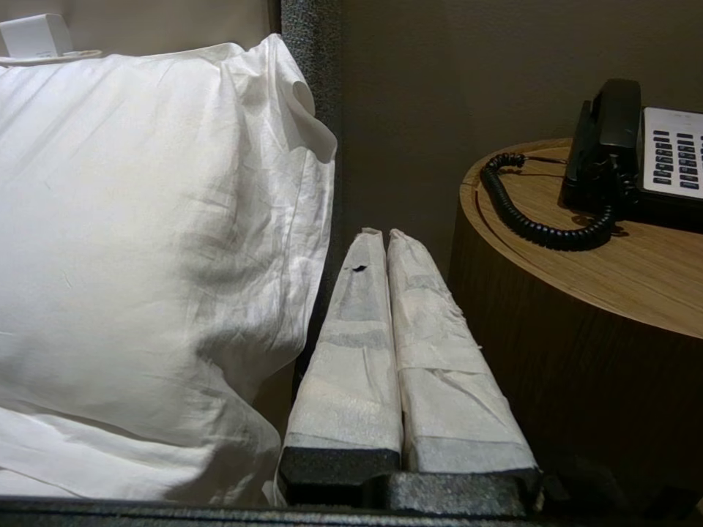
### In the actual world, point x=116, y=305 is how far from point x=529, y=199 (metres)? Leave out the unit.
0.404

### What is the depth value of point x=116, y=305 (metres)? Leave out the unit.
0.278

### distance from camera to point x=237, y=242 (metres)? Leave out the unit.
0.366

